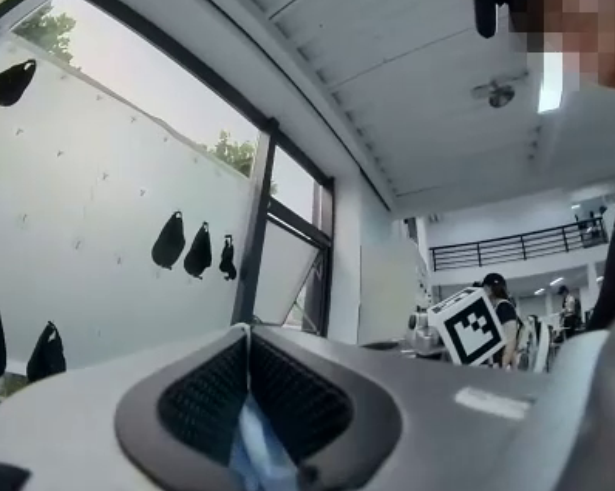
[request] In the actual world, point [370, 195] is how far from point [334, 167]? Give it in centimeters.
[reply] 59.5 cm
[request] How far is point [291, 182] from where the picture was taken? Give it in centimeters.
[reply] 194.9 cm
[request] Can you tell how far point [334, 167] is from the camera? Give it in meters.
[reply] 2.237 m
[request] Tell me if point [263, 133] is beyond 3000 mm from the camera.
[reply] no
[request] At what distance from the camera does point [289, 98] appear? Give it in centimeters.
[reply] 143.8 cm
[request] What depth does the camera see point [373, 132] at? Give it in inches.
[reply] 85.2 in
